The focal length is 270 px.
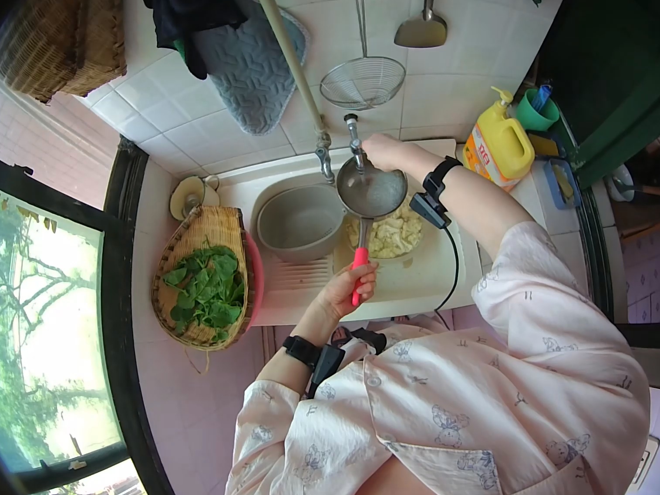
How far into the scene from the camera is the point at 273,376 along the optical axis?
38.2 centimetres

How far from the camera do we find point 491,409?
15.9 centimetres

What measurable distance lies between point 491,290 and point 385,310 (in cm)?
39.9

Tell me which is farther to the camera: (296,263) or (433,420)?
(296,263)

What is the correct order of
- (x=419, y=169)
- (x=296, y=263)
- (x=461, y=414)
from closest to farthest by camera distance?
(x=461, y=414) < (x=419, y=169) < (x=296, y=263)

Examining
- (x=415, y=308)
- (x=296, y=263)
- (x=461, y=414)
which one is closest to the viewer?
(x=461, y=414)

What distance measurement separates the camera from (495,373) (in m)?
0.197

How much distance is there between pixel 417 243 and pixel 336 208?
0.906ft

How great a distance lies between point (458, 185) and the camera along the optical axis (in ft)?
1.032

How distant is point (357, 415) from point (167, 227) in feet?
2.391

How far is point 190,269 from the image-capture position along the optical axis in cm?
64.9

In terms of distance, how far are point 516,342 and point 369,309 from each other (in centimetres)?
44.0

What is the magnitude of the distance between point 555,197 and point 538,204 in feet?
0.155

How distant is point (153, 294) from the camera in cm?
59.9

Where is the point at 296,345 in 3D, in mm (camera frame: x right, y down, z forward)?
(-55, 157, 407)

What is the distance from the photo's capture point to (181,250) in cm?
65.3

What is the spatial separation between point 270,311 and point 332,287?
318mm

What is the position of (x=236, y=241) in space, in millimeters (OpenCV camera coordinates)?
(-228, -13, 624)

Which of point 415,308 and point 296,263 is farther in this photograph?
point 296,263

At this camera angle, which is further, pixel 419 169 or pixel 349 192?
pixel 349 192

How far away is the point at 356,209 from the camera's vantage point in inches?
24.34

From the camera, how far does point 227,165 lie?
75.1cm

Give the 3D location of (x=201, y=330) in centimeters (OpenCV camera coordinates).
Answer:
(-32.5, 20.7, 59.3)
